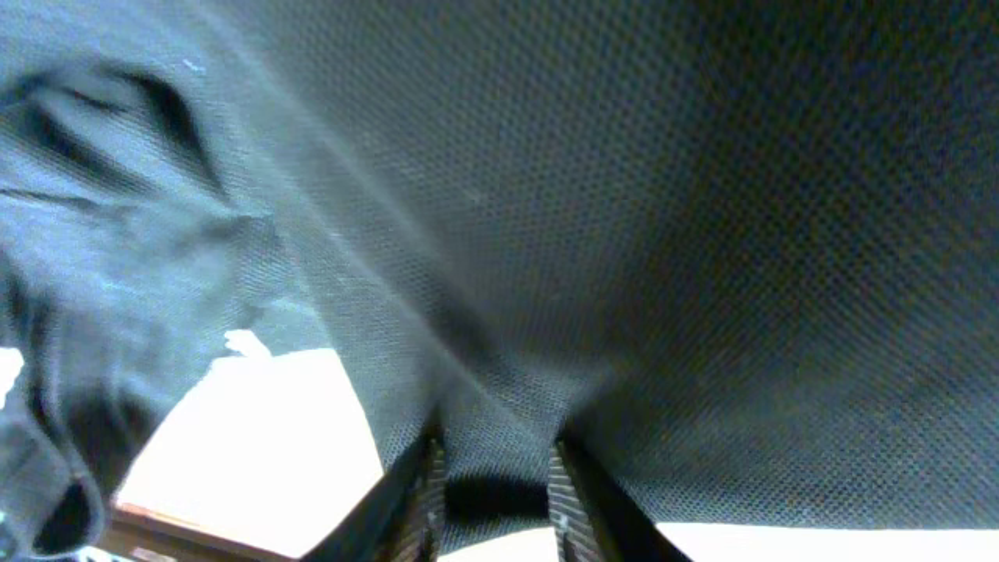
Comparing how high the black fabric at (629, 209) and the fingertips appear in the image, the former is higher.
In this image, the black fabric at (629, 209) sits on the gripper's right.
